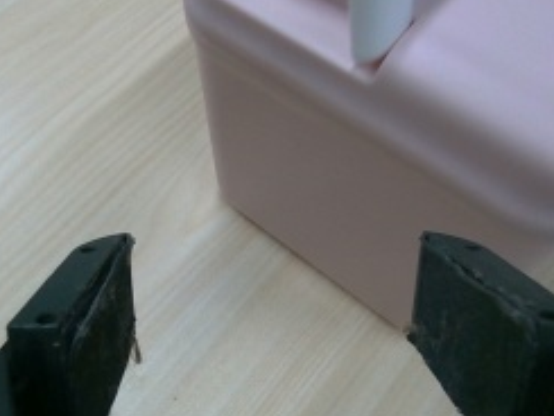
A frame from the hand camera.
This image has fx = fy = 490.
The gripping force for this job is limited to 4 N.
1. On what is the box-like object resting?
A light wood-grain surface
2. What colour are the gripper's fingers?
The gripper's fingers are black.
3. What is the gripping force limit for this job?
4 N
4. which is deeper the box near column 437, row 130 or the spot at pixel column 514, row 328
The box near column 437, row 130 is deeper.
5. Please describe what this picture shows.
A pale pink box-like container with a light-coloured part at its top stands on a light wood-grain surface, with two worn black gripper fingers in the foreground.
